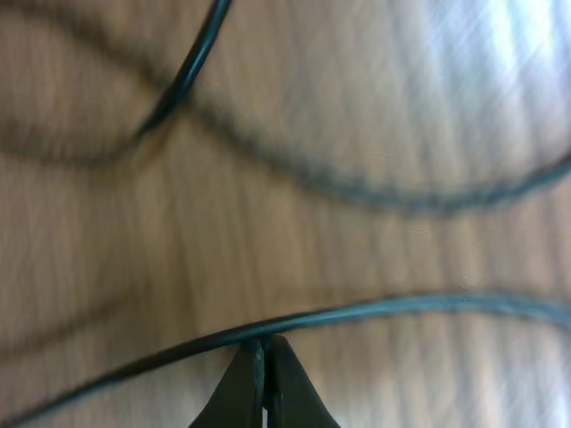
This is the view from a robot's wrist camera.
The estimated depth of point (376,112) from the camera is 0.096 m.
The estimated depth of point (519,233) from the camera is 0.096 m.
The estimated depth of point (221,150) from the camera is 0.098 m.
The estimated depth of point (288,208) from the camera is 0.098 m.
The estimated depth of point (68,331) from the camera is 0.102 m.
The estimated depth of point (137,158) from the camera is 0.099 m.
